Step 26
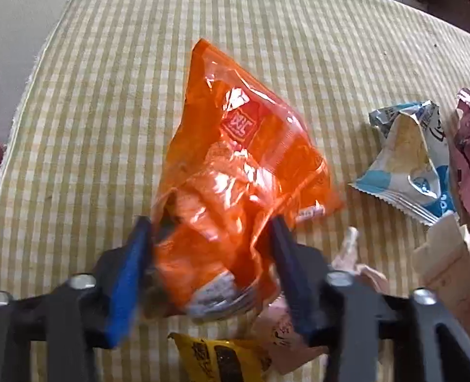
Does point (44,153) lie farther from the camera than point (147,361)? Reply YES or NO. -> YES
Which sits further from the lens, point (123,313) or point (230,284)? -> point (230,284)
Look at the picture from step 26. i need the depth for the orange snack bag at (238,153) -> 12.3 cm
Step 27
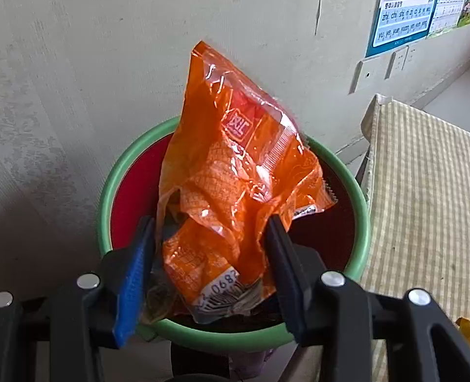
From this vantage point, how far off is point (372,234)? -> 27.1 cm
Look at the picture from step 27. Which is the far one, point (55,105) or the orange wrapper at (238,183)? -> point (55,105)
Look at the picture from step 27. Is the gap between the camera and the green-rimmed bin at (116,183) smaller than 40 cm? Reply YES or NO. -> YES
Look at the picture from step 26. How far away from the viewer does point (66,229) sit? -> 14.8 cm
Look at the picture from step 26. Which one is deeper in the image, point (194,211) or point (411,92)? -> point (411,92)
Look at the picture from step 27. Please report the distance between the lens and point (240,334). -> 19.4 cm
